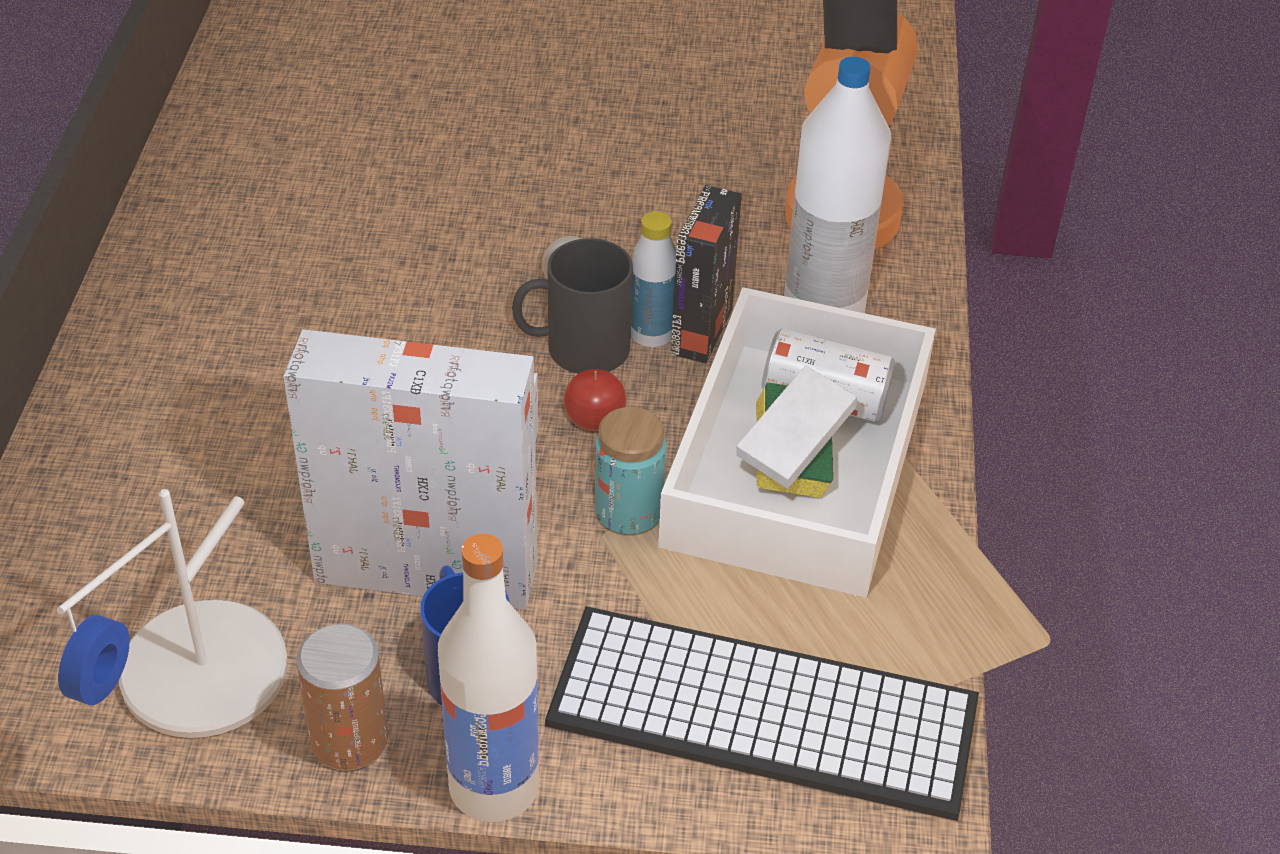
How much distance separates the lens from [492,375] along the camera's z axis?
1.550 meters

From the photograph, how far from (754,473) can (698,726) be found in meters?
0.317

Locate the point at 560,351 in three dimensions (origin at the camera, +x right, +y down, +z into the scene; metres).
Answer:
(-0.081, -0.077, 1.927)

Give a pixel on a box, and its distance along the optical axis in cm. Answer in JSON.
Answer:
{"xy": [412, 459], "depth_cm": 159.4}

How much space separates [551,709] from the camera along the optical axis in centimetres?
162.3

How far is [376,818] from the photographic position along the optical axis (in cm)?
155.8

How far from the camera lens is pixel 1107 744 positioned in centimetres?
272.6

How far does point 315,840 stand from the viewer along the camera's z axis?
2580 millimetres

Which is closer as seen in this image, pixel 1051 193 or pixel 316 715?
pixel 316 715

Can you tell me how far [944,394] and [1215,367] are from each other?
60.30 inches

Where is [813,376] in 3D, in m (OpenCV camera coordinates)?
(0.166, -0.048, 1.797)

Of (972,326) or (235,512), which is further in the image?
(972,326)

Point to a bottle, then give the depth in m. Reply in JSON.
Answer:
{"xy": [489, 693], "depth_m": 1.433}

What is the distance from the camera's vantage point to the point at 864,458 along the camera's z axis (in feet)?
6.096

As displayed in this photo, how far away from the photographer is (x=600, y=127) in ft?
7.324

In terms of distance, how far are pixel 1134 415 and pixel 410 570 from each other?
1839 mm

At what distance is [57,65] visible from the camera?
3832 millimetres

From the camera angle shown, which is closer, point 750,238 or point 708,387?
point 708,387

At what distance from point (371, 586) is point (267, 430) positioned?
9.33 inches
